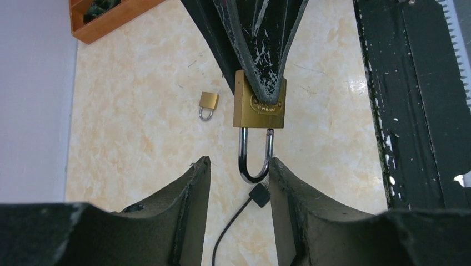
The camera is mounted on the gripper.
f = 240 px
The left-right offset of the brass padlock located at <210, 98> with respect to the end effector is 0.06m to the left.
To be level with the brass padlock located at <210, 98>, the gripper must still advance 0.28m.
